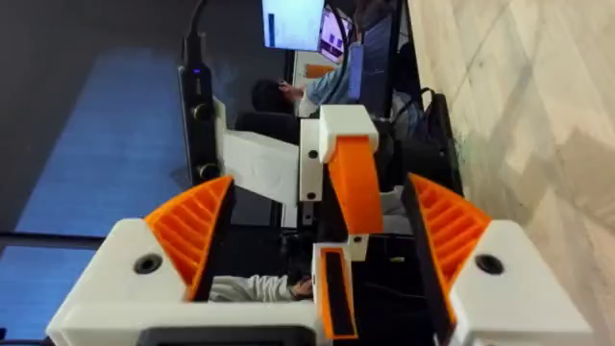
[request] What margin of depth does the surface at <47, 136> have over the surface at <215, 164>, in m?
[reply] 1.76 metres.
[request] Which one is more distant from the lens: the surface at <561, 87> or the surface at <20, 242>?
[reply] The surface at <20, 242>.
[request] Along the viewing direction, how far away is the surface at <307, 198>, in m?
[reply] 0.30 metres.
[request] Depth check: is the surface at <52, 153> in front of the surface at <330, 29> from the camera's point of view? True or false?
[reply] False.
